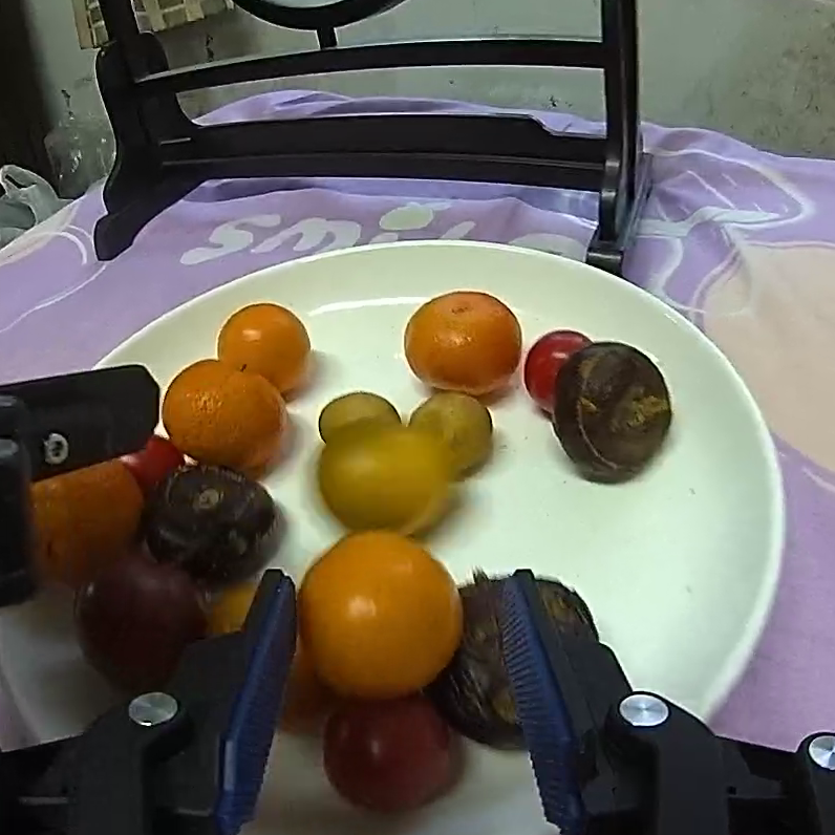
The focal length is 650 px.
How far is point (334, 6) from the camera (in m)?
0.30
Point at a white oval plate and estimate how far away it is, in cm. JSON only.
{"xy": [673, 554], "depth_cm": 17.8}
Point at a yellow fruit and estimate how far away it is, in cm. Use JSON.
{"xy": [388, 473], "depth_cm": 17.8}
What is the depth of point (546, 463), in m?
0.22
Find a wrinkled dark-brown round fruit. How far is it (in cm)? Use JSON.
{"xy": [609, 388], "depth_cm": 18.9}
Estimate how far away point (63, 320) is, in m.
0.35
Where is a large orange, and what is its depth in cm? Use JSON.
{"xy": [464, 341], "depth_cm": 22.6}
